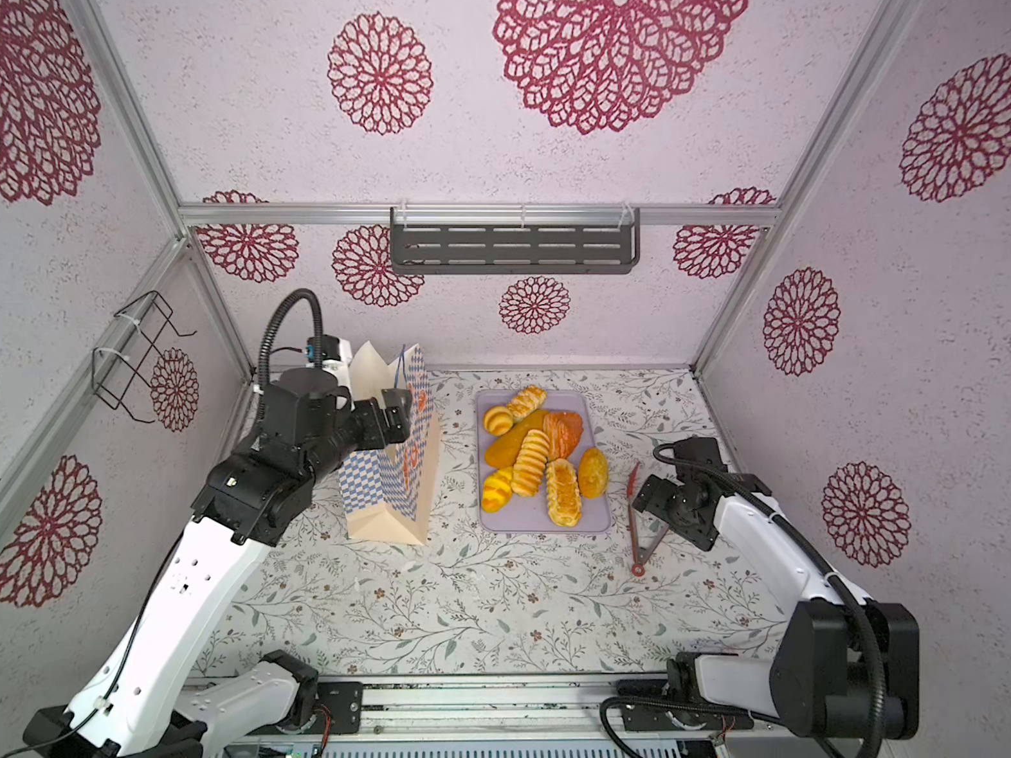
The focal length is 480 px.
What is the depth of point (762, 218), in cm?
95.4
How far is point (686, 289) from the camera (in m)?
1.11
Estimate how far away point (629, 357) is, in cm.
127.3
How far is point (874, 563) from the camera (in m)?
0.78
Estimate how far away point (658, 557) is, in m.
0.92
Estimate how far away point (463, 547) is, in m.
0.93
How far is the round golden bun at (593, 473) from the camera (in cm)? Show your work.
True size ≈ 10.8 cm
Opposite edges: (593, 447), (593, 499)
Size in pixels = 499 - 447 = 52 px
Depth = focal length × true size / size in pixels = 480 × 10.8 / 52 = 99.7 cm
